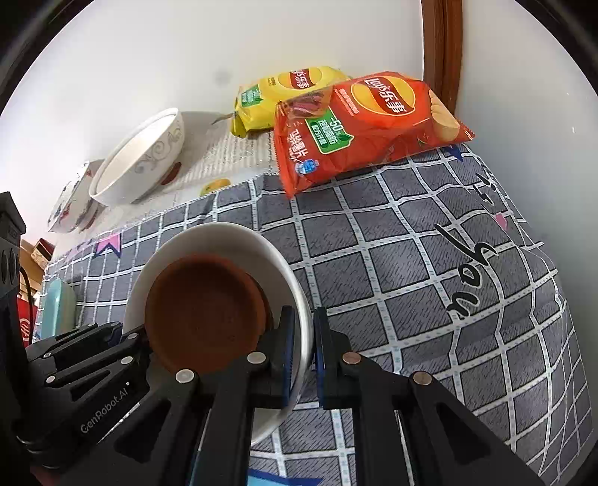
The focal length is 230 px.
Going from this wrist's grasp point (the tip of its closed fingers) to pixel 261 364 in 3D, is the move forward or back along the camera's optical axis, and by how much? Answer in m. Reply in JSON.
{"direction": "back", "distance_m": 0.055}

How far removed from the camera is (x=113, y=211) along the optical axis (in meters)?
0.301

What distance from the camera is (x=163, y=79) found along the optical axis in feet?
0.833

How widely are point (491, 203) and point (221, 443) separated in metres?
0.261

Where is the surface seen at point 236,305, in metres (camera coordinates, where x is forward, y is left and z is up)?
(0.124, 0.038, -0.029)

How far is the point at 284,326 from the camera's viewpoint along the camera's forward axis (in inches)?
3.79

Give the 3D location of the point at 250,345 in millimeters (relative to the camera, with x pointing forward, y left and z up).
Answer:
(119, 29, -50)

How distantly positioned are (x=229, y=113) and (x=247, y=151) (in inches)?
6.23

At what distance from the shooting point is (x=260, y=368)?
0.072 meters

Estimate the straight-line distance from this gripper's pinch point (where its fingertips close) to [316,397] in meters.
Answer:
0.057

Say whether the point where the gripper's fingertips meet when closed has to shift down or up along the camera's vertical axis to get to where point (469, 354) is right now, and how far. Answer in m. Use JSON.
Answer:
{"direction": "down", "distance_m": 0.032}

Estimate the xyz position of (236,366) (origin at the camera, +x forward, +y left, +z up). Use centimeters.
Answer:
(7.2, 2.4, -3.9)

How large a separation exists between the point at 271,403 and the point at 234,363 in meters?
0.019

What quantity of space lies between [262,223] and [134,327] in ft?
0.444

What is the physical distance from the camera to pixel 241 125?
255 mm

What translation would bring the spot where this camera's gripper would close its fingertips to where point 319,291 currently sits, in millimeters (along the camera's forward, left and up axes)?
(34, -10, 10)

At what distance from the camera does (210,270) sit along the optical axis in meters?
0.119

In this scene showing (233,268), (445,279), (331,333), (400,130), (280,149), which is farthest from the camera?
(280,149)

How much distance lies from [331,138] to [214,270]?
0.451 feet

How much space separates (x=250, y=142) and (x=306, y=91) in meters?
0.102

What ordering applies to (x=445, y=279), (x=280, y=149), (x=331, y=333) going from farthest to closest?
1. (x=280, y=149)
2. (x=445, y=279)
3. (x=331, y=333)

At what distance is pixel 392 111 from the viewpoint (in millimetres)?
168

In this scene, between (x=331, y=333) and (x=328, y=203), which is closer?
(x=331, y=333)

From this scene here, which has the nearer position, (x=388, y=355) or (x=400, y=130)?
(x=388, y=355)

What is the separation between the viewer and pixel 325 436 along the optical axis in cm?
11.6

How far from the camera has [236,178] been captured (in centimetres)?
23.6

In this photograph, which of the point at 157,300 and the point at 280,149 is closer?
the point at 157,300
